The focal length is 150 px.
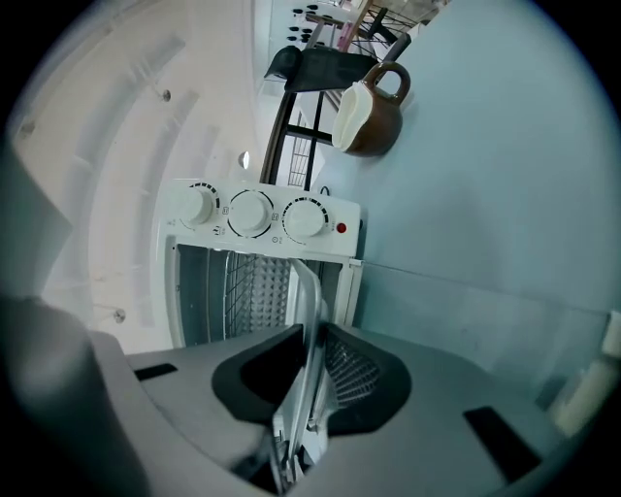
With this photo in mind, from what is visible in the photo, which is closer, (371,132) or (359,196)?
(371,132)

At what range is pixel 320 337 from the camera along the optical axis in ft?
0.33

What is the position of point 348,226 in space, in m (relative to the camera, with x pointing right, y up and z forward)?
(0.043, 0.033, 0.179)

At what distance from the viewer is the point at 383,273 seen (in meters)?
0.16

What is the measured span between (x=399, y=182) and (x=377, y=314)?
6.17 inches

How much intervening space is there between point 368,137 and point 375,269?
16.3cm

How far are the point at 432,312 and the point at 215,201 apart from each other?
0.765ft

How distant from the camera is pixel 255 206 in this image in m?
0.14

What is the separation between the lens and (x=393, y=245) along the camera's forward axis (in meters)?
0.15

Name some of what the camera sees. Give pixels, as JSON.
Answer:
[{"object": "wire rack", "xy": [246, 292]}]

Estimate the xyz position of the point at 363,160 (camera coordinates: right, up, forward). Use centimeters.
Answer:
(8.8, 16.6, 22.9)

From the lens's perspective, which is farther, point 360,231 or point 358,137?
point 360,231

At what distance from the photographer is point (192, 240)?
143 millimetres

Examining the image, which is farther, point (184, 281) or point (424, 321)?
point (184, 281)

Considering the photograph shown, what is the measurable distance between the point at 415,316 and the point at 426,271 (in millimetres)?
41

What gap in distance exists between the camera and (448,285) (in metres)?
0.08

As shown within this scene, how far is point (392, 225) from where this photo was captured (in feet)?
0.51

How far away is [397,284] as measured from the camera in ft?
0.45
